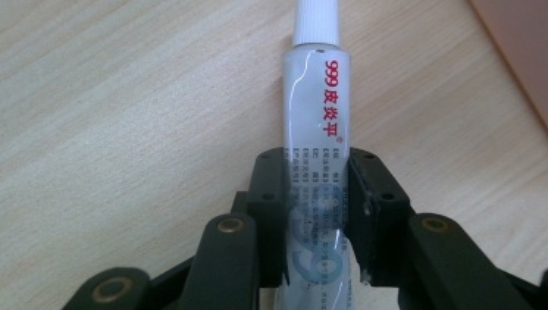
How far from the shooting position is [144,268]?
11.3 cm

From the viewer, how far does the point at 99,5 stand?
110 mm

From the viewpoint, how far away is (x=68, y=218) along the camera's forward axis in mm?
110

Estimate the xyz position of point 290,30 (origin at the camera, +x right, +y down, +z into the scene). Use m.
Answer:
(0.006, -0.046, 0.116)

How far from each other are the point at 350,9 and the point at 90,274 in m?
0.134

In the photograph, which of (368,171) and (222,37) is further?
(222,37)

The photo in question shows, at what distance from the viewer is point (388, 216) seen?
73mm

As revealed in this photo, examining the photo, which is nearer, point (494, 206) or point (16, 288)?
point (16, 288)

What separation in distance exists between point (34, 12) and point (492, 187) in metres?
0.182

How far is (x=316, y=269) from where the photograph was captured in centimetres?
9.3

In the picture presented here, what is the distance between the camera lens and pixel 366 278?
8.0 cm

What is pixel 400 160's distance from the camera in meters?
0.124

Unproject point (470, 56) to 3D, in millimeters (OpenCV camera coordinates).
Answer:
(80, -40, 126)

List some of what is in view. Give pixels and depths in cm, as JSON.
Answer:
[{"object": "white cap", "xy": [316, 15], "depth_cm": 9.3}]

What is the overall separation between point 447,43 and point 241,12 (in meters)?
0.082

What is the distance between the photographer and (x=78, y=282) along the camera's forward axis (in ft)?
0.362

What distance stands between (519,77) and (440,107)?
0.113 ft

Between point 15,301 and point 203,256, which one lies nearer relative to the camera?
point 203,256
